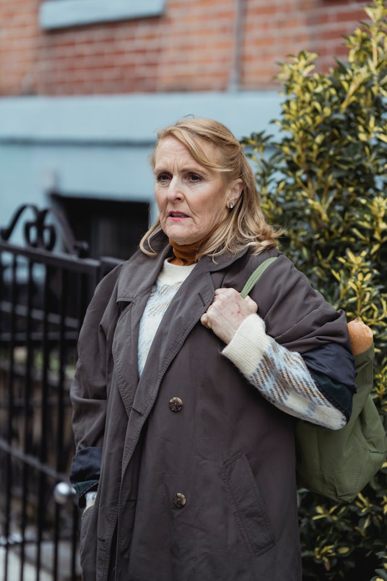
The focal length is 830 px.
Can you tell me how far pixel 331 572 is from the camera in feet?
9.27

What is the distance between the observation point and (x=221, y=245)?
7.47 feet

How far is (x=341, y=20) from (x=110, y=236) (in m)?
2.66

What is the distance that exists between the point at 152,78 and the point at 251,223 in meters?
3.59

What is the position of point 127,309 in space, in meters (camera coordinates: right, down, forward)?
(-0.19, 0.06, 2.40)

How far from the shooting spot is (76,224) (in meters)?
6.64

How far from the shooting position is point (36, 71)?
21.5 feet

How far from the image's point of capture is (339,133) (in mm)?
2987

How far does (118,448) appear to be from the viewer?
2307mm

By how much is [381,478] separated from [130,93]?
12.6ft

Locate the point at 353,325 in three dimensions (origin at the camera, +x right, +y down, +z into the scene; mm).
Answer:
(429, 94, 2220)

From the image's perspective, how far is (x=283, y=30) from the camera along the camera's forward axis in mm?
4774

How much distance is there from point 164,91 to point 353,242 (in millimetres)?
3038

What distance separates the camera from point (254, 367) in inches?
81.6

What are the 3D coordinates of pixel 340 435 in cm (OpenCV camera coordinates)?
(40, 39, 225)

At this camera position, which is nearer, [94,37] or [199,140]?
[199,140]

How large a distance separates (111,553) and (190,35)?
12.7 feet

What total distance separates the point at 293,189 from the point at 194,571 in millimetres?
1455

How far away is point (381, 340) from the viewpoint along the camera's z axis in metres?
2.71

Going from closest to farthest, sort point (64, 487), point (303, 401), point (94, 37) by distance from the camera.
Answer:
1. point (303, 401)
2. point (64, 487)
3. point (94, 37)

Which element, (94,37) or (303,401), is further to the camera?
(94,37)

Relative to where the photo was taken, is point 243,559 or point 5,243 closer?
point 243,559

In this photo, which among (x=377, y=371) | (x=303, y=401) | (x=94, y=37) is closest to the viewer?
(x=303, y=401)
